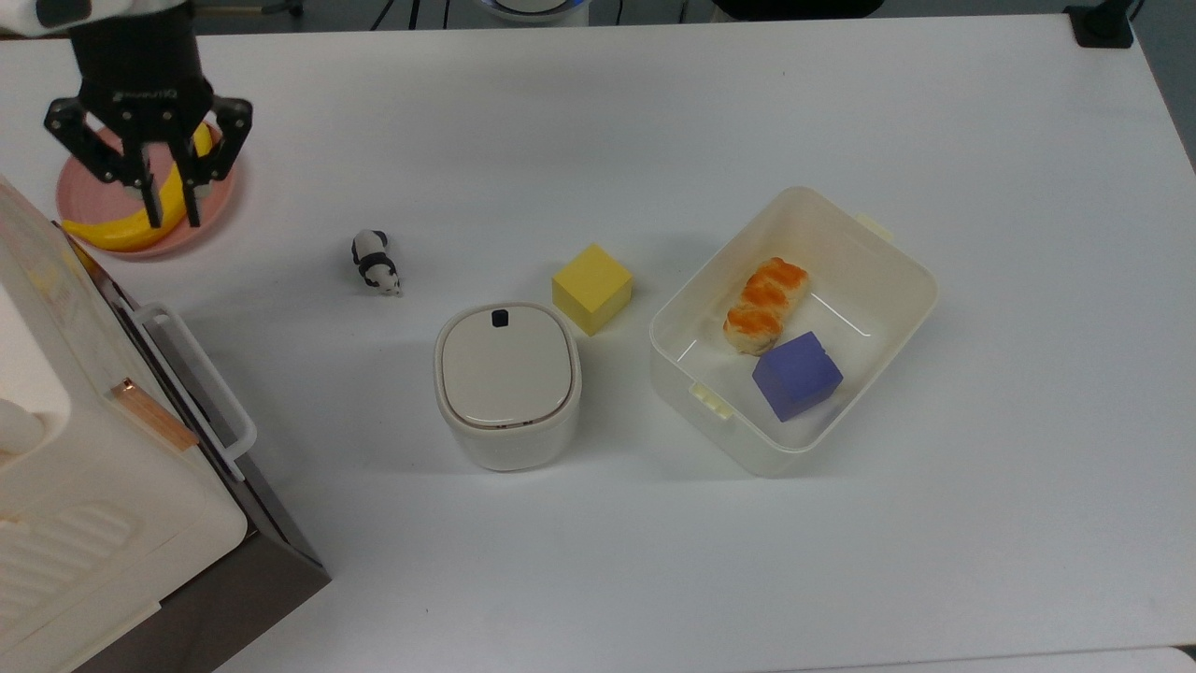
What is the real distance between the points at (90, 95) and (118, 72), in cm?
4.9
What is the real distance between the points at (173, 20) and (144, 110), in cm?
7.7
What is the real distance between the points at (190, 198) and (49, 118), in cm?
10.2
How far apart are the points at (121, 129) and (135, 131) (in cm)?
0.8
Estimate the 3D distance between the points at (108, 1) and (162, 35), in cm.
4.1
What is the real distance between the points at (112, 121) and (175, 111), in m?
0.043
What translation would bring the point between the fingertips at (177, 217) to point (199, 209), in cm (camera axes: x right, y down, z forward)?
2.1, -0.5, -0.8
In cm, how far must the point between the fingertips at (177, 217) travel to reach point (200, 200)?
3.0
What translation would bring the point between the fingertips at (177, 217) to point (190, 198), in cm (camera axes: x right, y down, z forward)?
2.1, -1.1, -2.2
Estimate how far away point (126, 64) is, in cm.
52.3
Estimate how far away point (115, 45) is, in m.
0.513
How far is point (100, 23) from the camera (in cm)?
51.1
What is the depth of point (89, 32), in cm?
50.8
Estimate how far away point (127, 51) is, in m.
0.518
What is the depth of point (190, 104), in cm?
57.8
